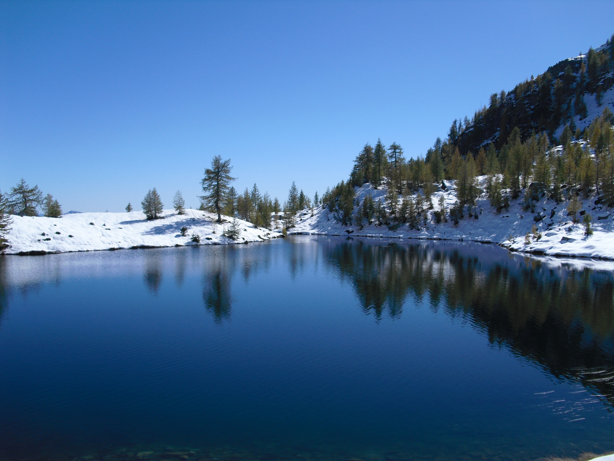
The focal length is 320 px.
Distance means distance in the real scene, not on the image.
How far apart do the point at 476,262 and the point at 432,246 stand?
27.7m

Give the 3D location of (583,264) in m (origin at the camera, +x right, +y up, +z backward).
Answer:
(41.66, -5.11, -48.25)

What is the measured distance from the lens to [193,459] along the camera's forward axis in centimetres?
922

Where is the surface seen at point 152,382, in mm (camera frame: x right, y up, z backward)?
(-6713, -6566, -13852)

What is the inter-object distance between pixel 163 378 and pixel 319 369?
708 centimetres

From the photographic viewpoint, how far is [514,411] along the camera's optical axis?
12.1 metres

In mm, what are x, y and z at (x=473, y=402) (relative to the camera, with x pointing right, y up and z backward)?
(6569, -6788, -12617)

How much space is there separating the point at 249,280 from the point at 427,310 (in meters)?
20.0

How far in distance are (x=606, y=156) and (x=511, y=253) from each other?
135 feet

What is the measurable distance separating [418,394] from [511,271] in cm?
3759

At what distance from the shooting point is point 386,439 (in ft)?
33.8

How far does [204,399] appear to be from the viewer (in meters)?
12.5

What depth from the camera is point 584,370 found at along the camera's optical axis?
15.5m

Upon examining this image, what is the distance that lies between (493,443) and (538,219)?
87.0m

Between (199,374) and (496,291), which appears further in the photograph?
(496,291)

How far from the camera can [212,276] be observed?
128 feet

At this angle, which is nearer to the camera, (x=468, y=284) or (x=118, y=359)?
(x=118, y=359)

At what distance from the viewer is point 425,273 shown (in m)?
42.1

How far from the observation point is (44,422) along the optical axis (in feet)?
35.9

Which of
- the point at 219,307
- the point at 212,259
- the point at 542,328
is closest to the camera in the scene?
the point at 542,328

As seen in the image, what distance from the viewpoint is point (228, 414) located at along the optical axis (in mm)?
11586

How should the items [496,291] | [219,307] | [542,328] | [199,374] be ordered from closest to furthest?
1. [199,374]
2. [542,328]
3. [219,307]
4. [496,291]

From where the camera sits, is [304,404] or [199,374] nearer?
[304,404]
